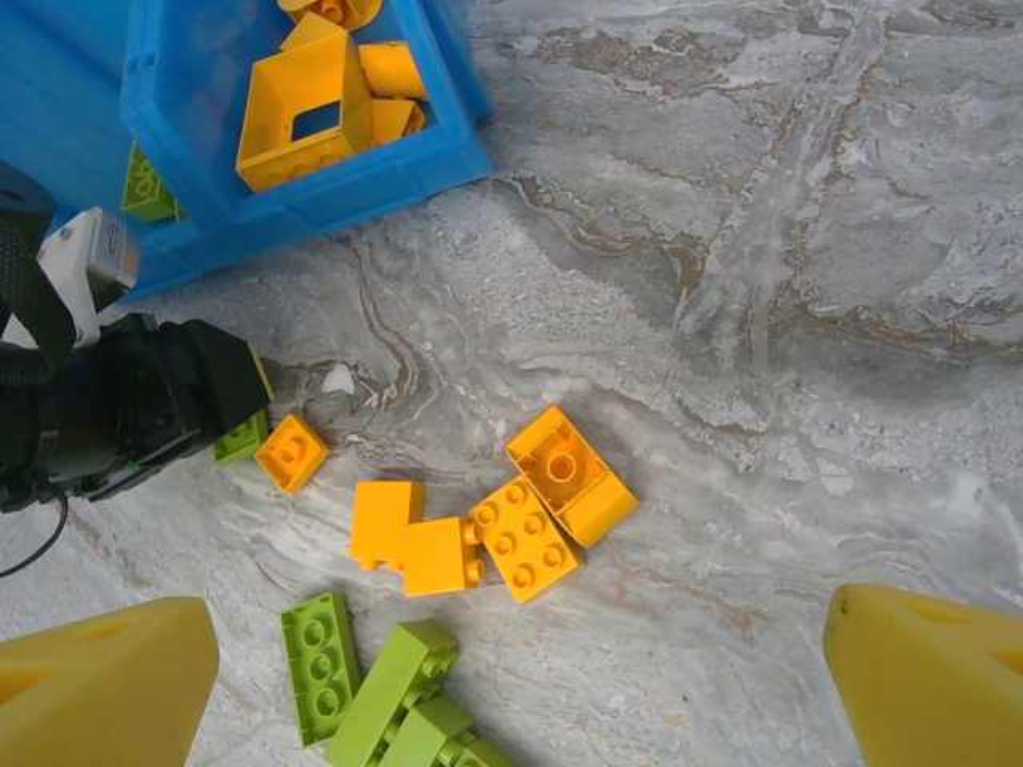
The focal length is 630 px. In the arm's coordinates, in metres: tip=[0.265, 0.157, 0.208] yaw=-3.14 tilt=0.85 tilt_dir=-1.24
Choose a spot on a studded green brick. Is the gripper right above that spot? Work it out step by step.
Studded green brick: pixel (250, 440)
Spot straight below the gripper: (676, 613)
Gap right in the image ≈ -0.220 m
Gap up in the image ≈ 0.093 m
Image right, in the arm's axes = (cos(yaw), sin(yaw)) = (cos(-3.14), sin(-3.14)) = (-1.000, -0.002)
Image up, in the arm's axes = (-sin(yaw), cos(yaw)) = (0.002, -1.000)
Move = gap right × image right + gap up × image up = -0.220 × (-1.000, -0.002) + 0.093 × (0.002, -1.000) = (0.220, -0.093) m
New position = tip + move = (0.265, 0.157) + (0.220, -0.093) = (0.485, 0.064) m
Length of the move = √(0.220² + (-0.093)²) = 0.239 m
Lined up (within 0.02 m)? 0.239 ≥ 0.02, so no
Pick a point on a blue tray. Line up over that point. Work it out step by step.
Blue tray: pixel (194, 48)
Spot straight below the gripper: (676, 613)
Gap right in the image ≈ -0.217 m
Gap up in the image ≈ 0.295 m
Image right, in the arm's axes = (cos(yaw), sin(yaw)) = (cos(-3.14), sin(-3.14)) = (-1.000, -0.002)
Image up, in the arm's axes = (-sin(yaw), cos(yaw)) = (0.002, -1.000)
Move = gap right × image right + gap up × image up = -0.217 × (-1.000, -0.002) + 0.295 × (0.002, -1.000) = (0.218, -0.295) m
New position = tip + move = (0.265, 0.157) + (0.218, -0.295) = (0.483, -0.138) m
Length of the move = √(0.218² + (-0.295)²) = 0.367 m
Already lined up (within 0.02 m)? 0.367 ≥ 0.02, so no
